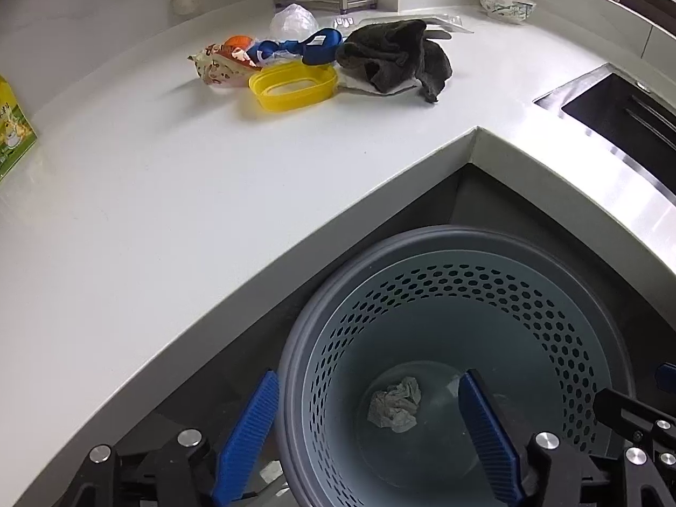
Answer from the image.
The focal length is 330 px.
Panning which way, right or left, would be sensible if you want the snack wrapper centred in the shot?
left

Suppose the image were accidentally flipped left-to-right. On which side of centre would the snack wrapper then be, right or left?
right

Does a push to the right in the image carry the crumpled paper ball toward or away from the yellow oval lid?
away from

If both were identical tools, which would look larger to this wrist camera, the snack wrapper or the crumpled paper ball?
the snack wrapper

If the camera image were flipped horizontally, on which side of the crumpled paper ball would the yellow oval lid appear, right or left?
right

Gust hitting the grey perforated waste bin at column 454, row 236 on its outward-facing side: would it move right or left in the photo?
left

